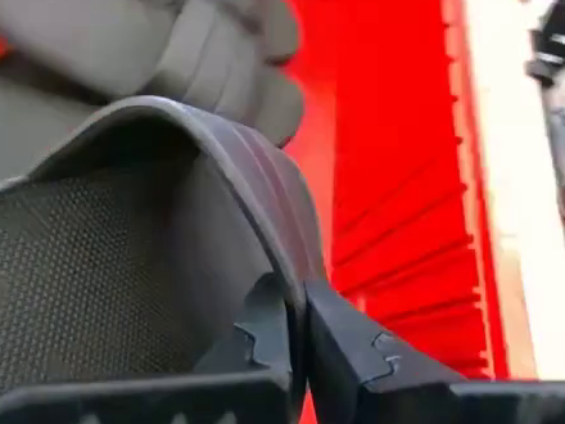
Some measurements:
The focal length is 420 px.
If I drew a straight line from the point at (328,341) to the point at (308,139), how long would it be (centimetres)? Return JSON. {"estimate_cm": 39.5}
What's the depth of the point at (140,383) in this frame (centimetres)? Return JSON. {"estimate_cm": 3.5}
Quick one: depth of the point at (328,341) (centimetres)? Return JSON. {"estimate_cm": 7.6}
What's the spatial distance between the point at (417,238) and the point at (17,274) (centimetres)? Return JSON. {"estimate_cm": 23.6}
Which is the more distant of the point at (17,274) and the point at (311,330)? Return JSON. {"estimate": "point at (17,274)"}
